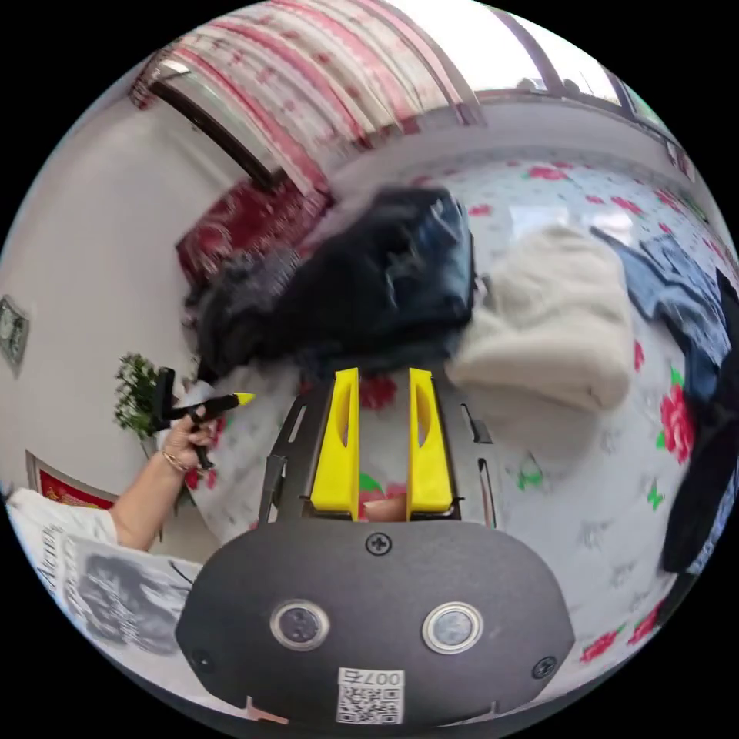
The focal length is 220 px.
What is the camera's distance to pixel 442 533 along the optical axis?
0.04 meters

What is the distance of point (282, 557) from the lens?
0.131ft

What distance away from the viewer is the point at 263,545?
0.04m

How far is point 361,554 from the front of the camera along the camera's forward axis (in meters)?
0.04

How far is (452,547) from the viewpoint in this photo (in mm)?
41

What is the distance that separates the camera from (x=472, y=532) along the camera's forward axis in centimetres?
4.4

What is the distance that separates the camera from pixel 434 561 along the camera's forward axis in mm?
39

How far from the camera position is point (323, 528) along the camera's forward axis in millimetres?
47

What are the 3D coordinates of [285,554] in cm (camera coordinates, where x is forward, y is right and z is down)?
(4.1, -2.1, 4.4)

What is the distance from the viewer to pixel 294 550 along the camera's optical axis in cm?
4.2
